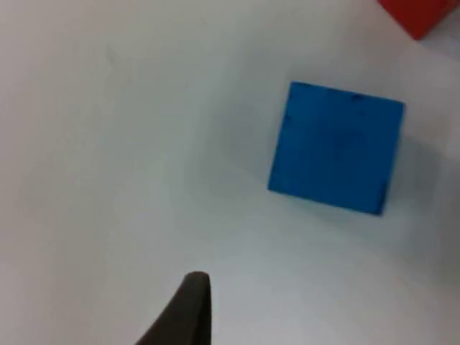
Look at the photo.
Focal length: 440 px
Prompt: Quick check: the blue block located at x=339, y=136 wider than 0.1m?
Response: no

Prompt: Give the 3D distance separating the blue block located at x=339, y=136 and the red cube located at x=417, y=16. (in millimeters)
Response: 83mm

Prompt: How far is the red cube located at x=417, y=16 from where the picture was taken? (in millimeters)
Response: 217mm

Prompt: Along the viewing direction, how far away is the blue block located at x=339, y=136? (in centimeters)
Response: 18.7cm

